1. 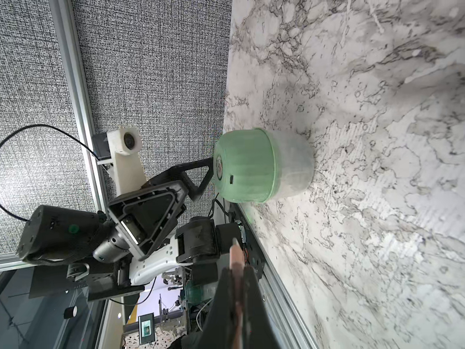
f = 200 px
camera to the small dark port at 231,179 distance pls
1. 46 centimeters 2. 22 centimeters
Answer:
2
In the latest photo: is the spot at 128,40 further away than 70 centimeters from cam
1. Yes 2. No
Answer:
2
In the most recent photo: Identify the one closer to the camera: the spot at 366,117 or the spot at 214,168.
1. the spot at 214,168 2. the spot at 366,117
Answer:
2
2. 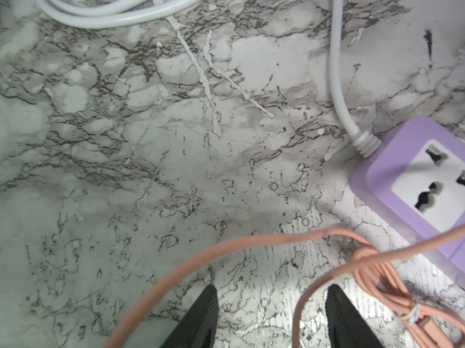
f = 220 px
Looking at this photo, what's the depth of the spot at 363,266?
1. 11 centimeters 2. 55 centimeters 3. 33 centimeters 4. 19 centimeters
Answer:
1
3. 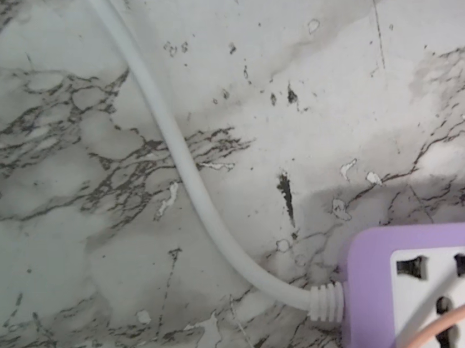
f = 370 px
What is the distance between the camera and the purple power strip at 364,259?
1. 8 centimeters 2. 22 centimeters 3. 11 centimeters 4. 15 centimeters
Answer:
3
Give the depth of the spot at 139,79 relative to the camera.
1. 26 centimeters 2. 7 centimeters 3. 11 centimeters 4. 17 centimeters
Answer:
4
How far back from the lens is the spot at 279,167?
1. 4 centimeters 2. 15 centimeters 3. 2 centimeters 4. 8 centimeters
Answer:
2
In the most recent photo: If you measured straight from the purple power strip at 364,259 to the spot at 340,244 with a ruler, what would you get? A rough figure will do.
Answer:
3 centimeters
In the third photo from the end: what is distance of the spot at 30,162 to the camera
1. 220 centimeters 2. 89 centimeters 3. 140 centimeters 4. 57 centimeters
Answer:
4
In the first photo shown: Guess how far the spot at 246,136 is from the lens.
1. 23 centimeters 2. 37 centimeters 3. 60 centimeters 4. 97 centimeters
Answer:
1
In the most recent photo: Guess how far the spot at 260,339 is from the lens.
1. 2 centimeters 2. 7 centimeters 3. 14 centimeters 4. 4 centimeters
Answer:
3
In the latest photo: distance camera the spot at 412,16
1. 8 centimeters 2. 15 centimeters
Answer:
2
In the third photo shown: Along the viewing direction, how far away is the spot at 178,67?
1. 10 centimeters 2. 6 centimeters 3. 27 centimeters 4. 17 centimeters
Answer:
4
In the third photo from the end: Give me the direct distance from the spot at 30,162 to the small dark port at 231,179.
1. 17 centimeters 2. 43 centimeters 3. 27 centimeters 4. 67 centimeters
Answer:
4
